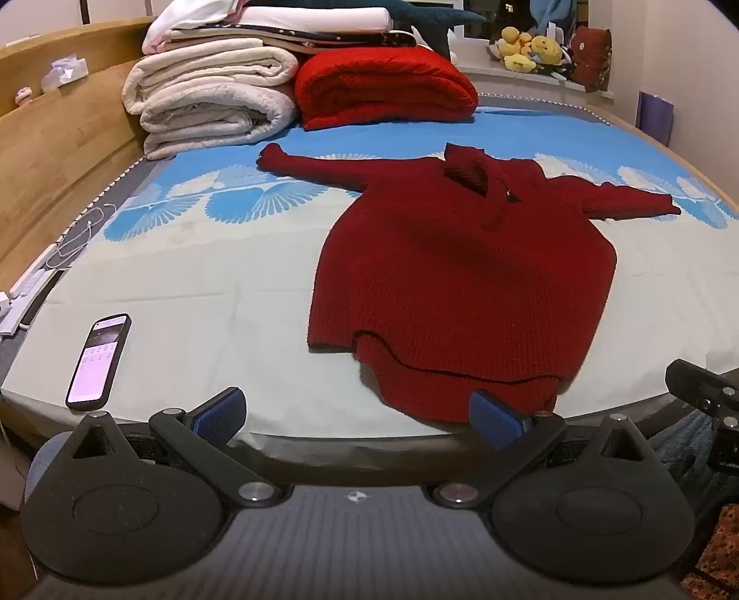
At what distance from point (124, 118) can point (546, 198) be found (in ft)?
4.31

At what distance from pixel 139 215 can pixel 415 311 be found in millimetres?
696

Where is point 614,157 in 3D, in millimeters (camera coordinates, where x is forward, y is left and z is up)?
(806, -822, 488)

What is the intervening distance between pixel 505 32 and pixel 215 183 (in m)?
1.66

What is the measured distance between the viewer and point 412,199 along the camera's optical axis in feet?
1.85

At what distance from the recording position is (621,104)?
3.833 ft

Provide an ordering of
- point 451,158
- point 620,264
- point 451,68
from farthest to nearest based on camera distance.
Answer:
point 451,68, point 451,158, point 620,264

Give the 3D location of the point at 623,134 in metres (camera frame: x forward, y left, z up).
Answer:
(1.004, -1.129, 0.746)

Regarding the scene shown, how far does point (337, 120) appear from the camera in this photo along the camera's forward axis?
962 millimetres

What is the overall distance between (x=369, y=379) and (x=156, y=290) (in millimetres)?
370

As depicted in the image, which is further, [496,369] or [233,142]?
[233,142]

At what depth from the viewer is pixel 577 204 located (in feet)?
1.77

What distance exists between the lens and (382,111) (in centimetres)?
95.4

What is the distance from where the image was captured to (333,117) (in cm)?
95.8

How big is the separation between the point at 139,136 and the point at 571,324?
1404 mm

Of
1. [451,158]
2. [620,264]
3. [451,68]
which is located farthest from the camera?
[451,68]

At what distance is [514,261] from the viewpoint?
390mm

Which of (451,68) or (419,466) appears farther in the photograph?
(451,68)

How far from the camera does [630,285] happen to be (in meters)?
0.40

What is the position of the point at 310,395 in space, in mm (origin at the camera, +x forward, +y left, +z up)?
(329, 50, -87)

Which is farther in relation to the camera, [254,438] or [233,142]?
[233,142]

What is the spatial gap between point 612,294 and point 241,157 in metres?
0.93

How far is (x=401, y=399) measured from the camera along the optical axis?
314mm
